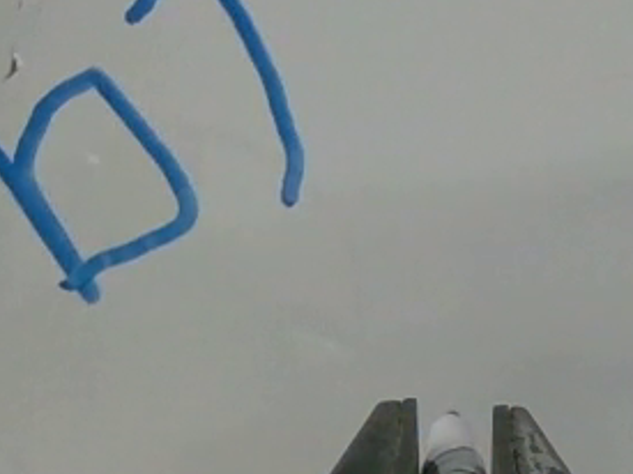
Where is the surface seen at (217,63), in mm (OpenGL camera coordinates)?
(-19, 35, -207)

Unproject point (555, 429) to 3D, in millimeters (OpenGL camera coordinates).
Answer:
(54, -44, -221)

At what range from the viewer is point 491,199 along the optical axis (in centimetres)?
21.7

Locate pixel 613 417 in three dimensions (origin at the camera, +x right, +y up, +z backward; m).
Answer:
(0.069, -0.042, -0.223)

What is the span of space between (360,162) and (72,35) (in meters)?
0.061

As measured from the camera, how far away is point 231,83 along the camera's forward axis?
0.207 metres

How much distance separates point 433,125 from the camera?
214 millimetres

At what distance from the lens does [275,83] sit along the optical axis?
0.209 m

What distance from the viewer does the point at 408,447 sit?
118 mm

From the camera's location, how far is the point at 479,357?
21.7 cm

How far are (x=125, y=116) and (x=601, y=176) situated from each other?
103 mm

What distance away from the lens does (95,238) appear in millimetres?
204

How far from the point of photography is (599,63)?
8.69 inches

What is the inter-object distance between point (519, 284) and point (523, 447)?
105 millimetres

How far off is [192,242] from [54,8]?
0.052m

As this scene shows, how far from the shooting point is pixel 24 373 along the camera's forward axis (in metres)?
0.202
